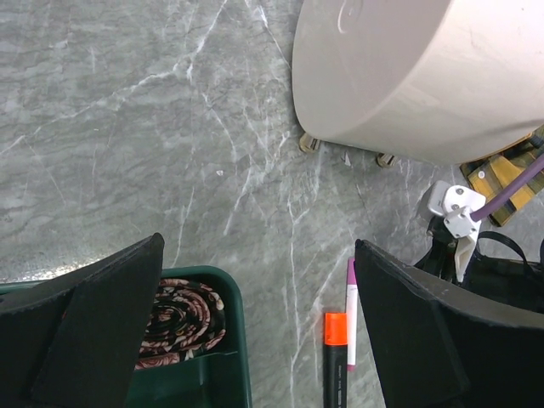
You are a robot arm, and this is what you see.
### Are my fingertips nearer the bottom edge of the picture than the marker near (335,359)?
No.

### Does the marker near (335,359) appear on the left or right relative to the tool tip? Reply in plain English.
My answer: right.

